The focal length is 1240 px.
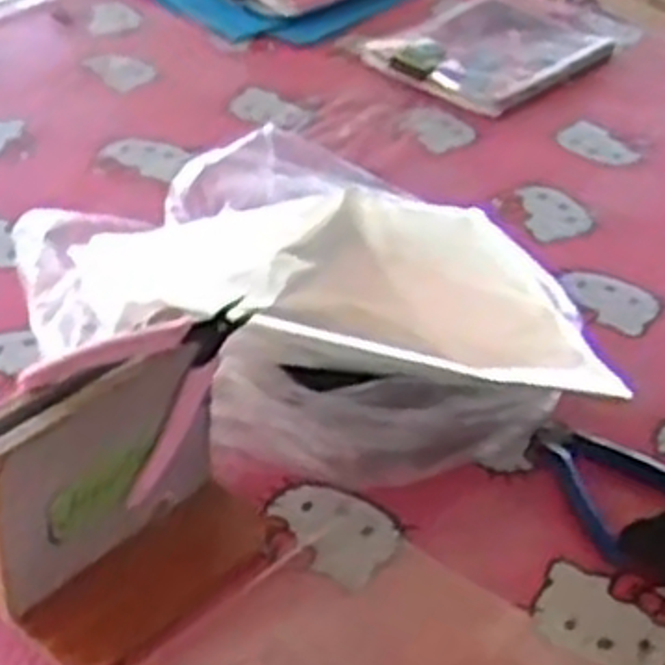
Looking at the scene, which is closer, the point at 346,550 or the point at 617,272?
the point at 346,550

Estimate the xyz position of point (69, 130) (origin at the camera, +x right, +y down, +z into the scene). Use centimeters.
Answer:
(-22.7, -17.4, 105.5)

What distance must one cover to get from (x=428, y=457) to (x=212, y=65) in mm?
588

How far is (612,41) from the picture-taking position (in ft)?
4.182

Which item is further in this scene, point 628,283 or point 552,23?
point 552,23

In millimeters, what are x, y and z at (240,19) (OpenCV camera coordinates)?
(-94, -318, 1258)

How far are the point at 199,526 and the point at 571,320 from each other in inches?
11.56

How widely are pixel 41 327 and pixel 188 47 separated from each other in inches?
19.35

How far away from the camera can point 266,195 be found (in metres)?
0.913

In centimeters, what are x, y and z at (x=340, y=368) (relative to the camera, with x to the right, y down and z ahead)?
(0.4, 2.1, 71.6)

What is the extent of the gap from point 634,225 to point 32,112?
1.693ft

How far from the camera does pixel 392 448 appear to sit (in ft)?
2.398

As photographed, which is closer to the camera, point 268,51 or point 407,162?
point 407,162

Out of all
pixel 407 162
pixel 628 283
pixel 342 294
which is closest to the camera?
pixel 342 294

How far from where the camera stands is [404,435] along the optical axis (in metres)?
0.736

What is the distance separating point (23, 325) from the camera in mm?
812

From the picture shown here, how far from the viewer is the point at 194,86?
115.6 centimetres

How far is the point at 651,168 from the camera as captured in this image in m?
1.055

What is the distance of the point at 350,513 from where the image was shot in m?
0.716

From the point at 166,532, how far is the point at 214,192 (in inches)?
11.31

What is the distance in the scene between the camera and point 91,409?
24.35 inches

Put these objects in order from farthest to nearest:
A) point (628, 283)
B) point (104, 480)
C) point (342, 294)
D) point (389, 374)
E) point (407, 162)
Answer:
point (407, 162) → point (628, 283) → point (342, 294) → point (389, 374) → point (104, 480)

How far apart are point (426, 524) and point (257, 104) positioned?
51.7 cm
